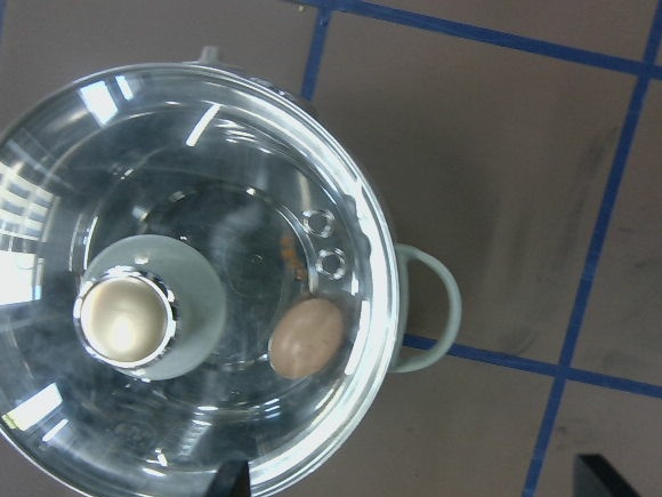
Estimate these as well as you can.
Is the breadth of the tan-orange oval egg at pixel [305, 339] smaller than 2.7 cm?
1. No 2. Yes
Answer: 1.
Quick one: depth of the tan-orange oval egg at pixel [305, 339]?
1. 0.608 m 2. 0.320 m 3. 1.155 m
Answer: 2.
